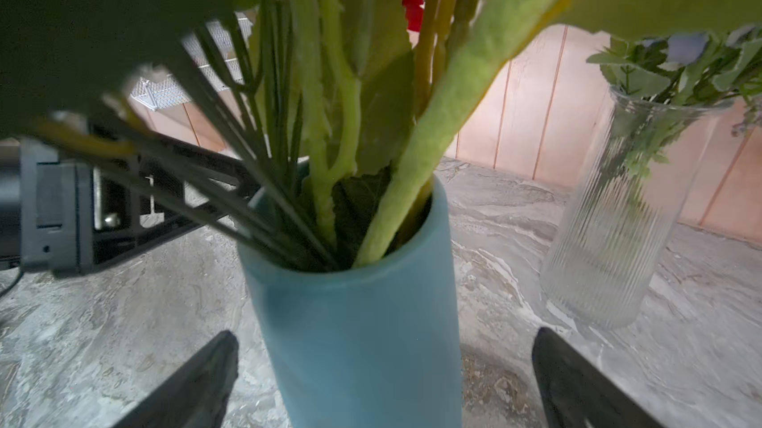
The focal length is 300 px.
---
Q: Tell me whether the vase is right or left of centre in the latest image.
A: right
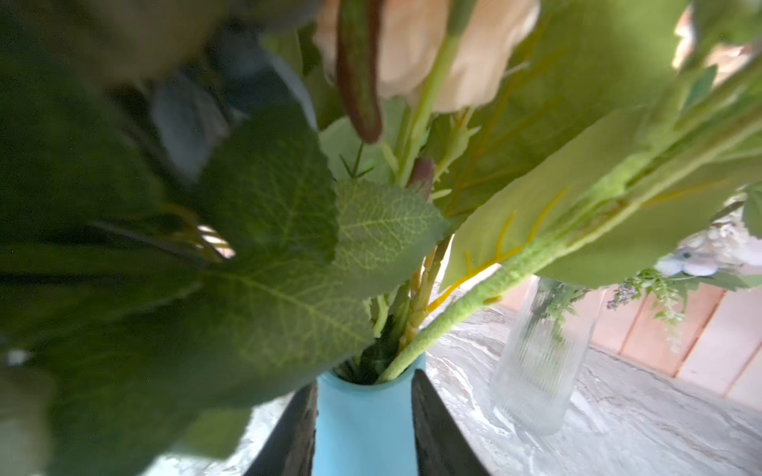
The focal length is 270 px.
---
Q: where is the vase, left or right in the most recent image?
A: right
